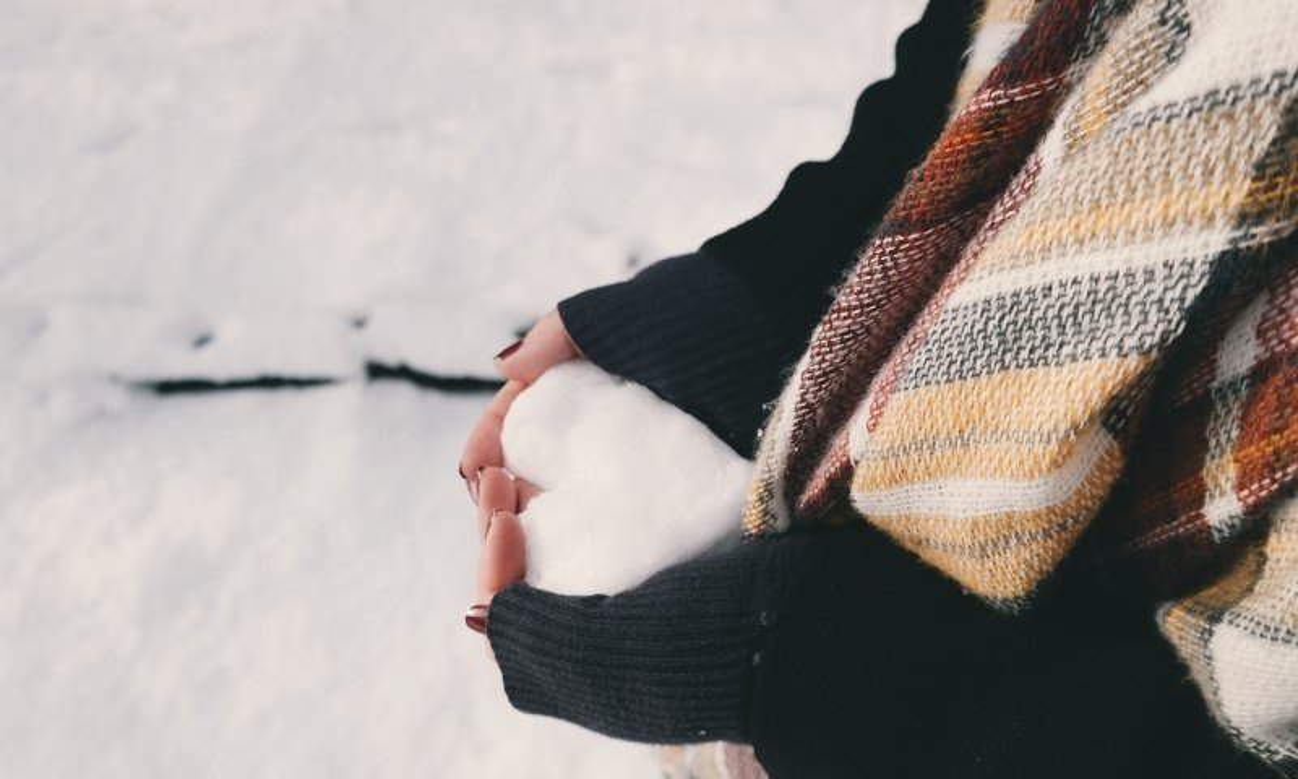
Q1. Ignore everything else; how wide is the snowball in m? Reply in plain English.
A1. The width across the snowball works out to 0.093 metres.

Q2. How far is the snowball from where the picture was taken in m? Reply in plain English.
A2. The distance between the camera and the snowball comes out to 0.439 metres.

